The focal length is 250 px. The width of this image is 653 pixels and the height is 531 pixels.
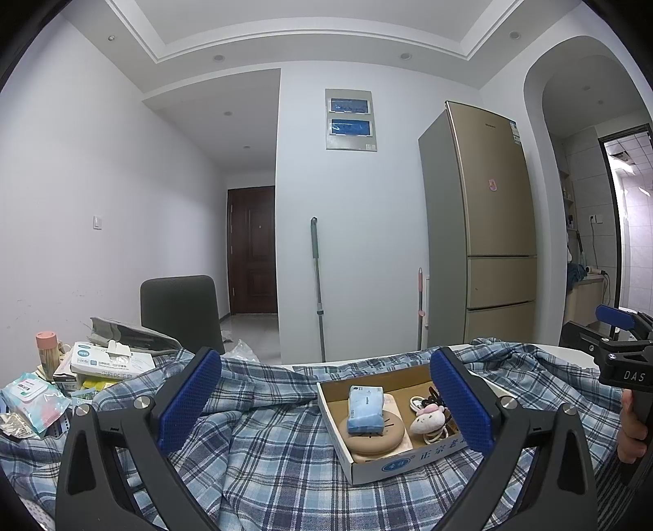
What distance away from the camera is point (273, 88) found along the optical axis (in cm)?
167.7

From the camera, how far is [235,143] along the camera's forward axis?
2814 mm

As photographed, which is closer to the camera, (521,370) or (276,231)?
(521,370)

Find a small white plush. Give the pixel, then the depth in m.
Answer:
(427, 421), 0.245 m

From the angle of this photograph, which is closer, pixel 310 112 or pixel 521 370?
pixel 521 370

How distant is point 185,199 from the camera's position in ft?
8.285

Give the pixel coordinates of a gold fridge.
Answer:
(482, 229)

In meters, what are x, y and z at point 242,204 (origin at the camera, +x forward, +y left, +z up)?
(4.036, 1.451, 1.230)

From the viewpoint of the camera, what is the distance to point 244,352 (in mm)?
483

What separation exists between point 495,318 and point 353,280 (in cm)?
84.7

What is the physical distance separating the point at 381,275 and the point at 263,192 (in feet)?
10.533

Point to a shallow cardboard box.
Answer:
(367,466)

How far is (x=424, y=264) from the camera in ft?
4.984

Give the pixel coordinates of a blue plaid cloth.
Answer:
(261, 445)

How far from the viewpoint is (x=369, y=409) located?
0.838 feet

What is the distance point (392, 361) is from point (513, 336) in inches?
40.22

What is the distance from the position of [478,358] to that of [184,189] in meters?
3.102

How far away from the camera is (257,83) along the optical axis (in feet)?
5.137

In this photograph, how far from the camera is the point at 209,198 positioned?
10.801 ft

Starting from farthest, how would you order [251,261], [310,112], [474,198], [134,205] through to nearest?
[251,261], [134,205], [310,112], [474,198]

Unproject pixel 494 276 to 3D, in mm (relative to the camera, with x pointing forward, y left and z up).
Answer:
(1029, -825, -2)

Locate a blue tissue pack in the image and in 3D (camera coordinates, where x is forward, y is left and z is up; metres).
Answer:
[365, 409], at (0.258, -0.046, -0.153)

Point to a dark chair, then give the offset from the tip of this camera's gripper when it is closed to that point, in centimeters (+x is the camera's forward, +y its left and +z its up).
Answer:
[180,313], offset (77.9, 60.8, -12.0)
